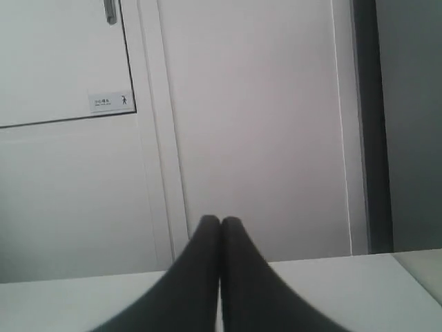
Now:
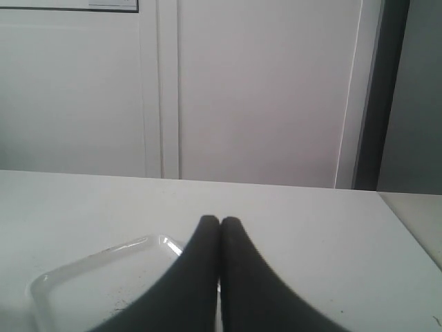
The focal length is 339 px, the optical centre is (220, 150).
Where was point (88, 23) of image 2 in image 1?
[91, 129]
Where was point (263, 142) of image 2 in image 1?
[271, 215]
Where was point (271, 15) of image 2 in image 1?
[257, 97]
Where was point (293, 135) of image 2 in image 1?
[299, 203]
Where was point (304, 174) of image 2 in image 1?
[318, 242]
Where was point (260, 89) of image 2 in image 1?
[259, 164]
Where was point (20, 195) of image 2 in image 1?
[34, 311]
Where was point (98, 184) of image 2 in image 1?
[110, 287]
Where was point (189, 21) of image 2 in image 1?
[183, 113]
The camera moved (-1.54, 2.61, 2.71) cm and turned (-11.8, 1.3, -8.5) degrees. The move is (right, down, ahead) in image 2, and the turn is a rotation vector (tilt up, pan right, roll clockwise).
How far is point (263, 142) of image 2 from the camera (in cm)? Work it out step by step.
Same point in image 1: (271, 215)
Lens distortion: small
Without the rotation = (271, 215) rotated by (11.8, -1.3, 8.5) degrees = (257, 151)
Disparity in y = 151 - 142 = 9 px, too small to triangulate
Estimated depth: about 107.8 cm
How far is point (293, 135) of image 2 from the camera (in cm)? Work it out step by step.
Same point in image 1: (299, 203)
Lens distortion: small
Without the rotation = (299, 203) rotated by (11.8, -1.3, 8.5) degrees = (286, 143)
Disparity in y = 143 - 135 = 8 px, too small to triangulate
Estimated depth: about 105.2 cm
